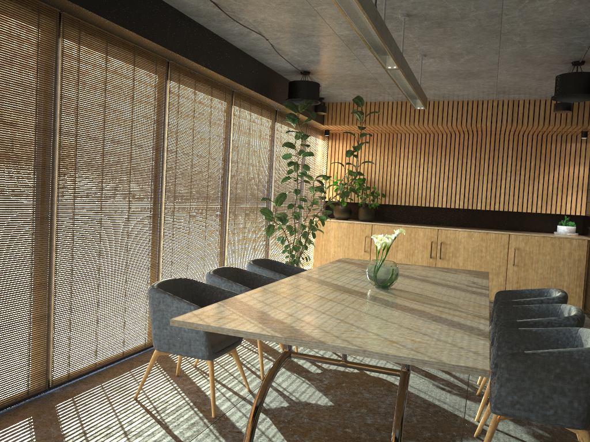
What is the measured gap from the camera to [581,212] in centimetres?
916

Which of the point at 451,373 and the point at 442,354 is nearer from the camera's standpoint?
the point at 442,354

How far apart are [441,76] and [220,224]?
3709 mm

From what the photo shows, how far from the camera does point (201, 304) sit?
4.54 meters

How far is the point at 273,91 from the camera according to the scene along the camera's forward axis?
7.37 m

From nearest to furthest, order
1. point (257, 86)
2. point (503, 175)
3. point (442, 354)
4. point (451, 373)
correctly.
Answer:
point (442, 354) < point (451, 373) < point (257, 86) < point (503, 175)

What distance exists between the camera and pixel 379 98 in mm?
8924

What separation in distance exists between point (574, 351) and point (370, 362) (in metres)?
2.62

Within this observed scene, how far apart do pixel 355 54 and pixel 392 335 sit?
431 cm

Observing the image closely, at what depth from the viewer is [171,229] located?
223 inches

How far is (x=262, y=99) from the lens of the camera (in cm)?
736

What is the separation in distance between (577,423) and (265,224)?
5.55 m

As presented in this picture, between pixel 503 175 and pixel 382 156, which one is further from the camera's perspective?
pixel 382 156

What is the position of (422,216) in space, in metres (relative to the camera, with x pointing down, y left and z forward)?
(-0.09, -2.57, 10.34)

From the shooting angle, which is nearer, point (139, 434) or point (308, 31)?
point (139, 434)

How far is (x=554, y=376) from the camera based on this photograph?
3.04 m

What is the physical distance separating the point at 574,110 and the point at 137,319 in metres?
7.29

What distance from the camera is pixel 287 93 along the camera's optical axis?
25.9ft

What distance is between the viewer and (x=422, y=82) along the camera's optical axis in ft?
24.8

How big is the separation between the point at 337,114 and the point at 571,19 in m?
5.08

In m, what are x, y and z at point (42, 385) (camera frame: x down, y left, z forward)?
(1.33, 2.03, 4.12)

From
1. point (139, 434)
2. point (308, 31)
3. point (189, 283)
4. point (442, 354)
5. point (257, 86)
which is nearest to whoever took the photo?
point (442, 354)

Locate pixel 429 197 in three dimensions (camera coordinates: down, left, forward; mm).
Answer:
(-472, -2657, 10090)
